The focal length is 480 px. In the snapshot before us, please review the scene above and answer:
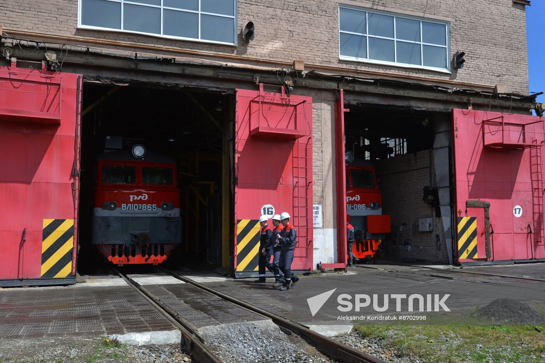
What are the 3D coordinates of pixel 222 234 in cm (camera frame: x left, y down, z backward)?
(137, 147, -1330)

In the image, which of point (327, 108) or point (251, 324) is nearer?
point (251, 324)

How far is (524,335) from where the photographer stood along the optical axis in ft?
19.0

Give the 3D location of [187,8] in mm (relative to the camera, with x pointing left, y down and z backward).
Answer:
(2221, -4540, -12648)

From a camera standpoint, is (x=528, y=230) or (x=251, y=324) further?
(x=528, y=230)

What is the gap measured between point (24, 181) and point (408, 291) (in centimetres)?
840

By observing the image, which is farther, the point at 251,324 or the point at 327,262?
the point at 327,262

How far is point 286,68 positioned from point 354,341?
8.88m

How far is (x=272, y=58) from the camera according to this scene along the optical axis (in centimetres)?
1302

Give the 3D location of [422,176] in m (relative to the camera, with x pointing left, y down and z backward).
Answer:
(-5.07, -0.18, -16.33)

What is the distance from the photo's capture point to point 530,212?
595 inches

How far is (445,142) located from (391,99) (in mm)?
2500

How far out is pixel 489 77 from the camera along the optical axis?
1552 cm

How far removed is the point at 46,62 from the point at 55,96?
0.84m

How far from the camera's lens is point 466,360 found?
500cm

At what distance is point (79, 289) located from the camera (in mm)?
10188

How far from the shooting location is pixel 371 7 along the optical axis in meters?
14.5

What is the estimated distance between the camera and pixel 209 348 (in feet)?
18.4

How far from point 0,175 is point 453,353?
31.3ft

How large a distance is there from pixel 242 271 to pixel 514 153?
946 centimetres

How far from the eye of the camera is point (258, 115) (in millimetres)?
12391

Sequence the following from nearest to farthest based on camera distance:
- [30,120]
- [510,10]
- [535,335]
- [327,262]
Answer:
[535,335], [30,120], [327,262], [510,10]

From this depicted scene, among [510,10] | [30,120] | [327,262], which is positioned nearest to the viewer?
[30,120]
